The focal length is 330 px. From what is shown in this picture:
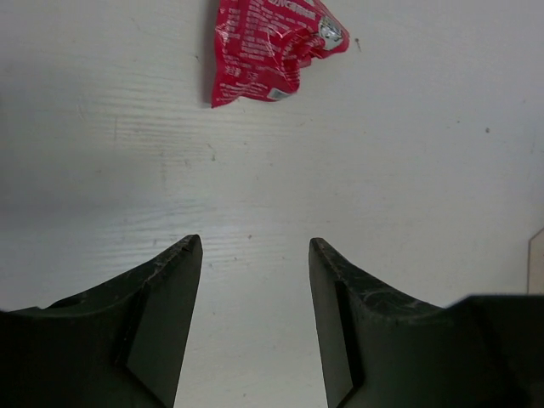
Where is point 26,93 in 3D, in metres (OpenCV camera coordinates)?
(-0.115, -0.055, 0.159)

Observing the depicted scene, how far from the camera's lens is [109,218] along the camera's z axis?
0.19 m

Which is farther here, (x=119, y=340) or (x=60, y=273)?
(x=60, y=273)

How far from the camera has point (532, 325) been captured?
33 millimetres

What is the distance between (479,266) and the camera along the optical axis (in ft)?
1.36

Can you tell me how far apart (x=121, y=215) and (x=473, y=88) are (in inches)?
13.37

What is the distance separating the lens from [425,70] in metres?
0.29

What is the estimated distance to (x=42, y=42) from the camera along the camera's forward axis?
0.16 meters

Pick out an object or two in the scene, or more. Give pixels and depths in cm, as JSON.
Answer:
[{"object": "wrapper", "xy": [267, 46], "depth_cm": 18.7}]

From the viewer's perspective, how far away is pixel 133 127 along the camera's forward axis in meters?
0.19

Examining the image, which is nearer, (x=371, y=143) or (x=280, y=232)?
(x=280, y=232)

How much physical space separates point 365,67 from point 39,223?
0.24 metres

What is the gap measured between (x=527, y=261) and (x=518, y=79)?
268 millimetres

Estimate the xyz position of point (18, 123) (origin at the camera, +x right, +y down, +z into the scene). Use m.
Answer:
(-0.120, -0.041, 0.160)

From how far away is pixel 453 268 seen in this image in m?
0.38

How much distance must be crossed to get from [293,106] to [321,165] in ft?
0.17

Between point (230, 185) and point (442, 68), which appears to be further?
point (442, 68)

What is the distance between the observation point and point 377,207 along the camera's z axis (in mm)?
297
